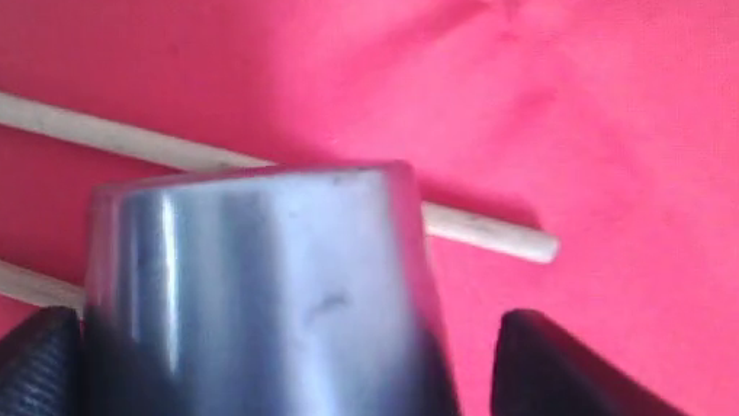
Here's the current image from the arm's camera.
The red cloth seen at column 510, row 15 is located 9.6 cm from the end effector's fingertips.
